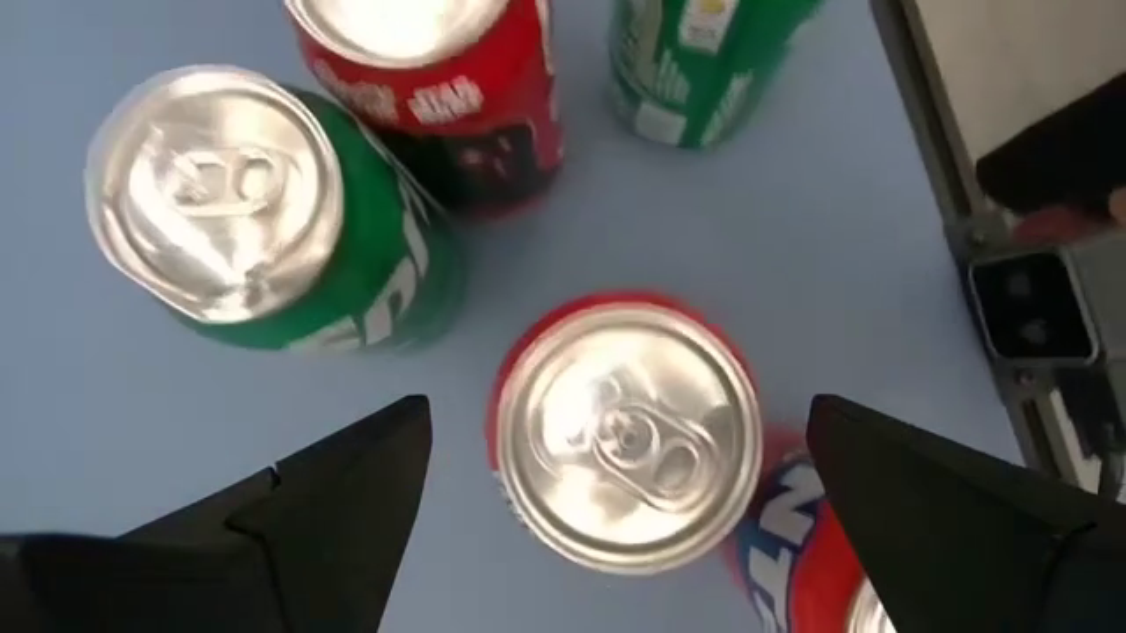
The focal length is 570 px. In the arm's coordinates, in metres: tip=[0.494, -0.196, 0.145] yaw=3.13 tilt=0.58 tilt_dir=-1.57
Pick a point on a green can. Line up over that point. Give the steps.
Green can: at (264, 201)
Going straight down, the gripper lands at: (618, 422)
Error right in the image ~ -0.072 m
Error up in the image ~ 0.045 m
Image right, in the arm's axes = (cos(yaw), sin(yaw)) = (cos(3.13), sin(3.13)) = (-1.000, 0.012)
Image up, in the arm's axes = (-sin(yaw), cos(yaw)) = (-0.012, -1.000)
Move = error right * image right + error up * image up = -0.072 * (-1.000, 0.012) + 0.045 * (-0.012, -1.000) = (0.071, -0.046) m
Target = tip + move = (0.494, -0.196) + (0.071, -0.046) = (0.565, -0.242) m
Distance to move = sqrt(0.071**2 + (-0.046)**2) = 0.085 m
Lined up already (within 0.02 m)? 0.085 >= 0.02, so no
